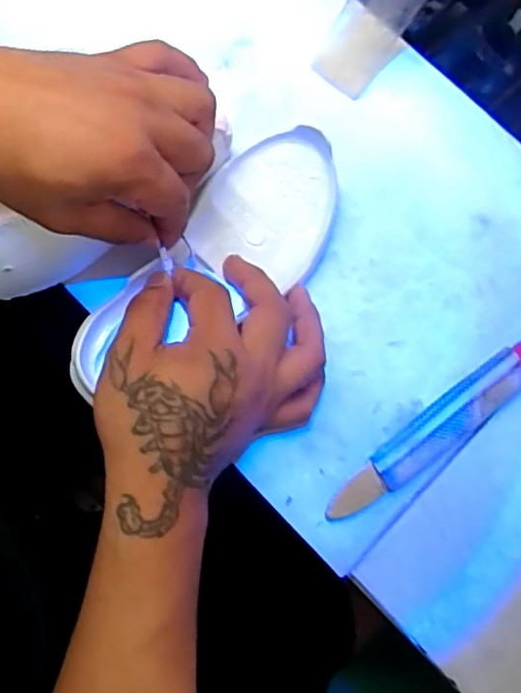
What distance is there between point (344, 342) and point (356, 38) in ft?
0.714

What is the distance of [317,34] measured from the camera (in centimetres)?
43.7

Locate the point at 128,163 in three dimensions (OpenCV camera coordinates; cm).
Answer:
(-6.2, -8.6, 28.7)

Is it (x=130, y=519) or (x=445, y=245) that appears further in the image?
(x=445, y=245)

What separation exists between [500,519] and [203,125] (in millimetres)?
297

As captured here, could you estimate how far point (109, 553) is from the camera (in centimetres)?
30.5

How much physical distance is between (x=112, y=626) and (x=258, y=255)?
22.8 centimetres

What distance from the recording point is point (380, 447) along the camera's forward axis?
392mm

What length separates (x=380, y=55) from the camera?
1.438 ft

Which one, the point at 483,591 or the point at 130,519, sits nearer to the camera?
the point at 130,519

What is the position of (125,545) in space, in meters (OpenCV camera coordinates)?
(-0.066, 0.097, 0.304)

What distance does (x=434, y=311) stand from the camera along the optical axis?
1.362 feet

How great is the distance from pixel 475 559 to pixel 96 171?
31.5 cm

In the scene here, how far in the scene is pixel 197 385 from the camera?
313mm

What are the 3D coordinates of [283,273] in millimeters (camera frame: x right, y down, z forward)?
(14, -47, 397)

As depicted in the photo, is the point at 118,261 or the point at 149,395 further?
the point at 118,261

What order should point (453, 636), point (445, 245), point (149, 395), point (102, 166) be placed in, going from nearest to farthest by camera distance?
point (102, 166) → point (149, 395) → point (453, 636) → point (445, 245)

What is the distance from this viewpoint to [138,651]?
29.6cm

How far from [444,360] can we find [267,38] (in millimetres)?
257

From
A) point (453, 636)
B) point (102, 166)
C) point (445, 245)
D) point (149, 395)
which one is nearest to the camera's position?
point (102, 166)

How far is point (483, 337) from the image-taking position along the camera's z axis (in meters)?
0.414

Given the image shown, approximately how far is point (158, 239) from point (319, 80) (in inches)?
6.99

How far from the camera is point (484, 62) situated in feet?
1.612
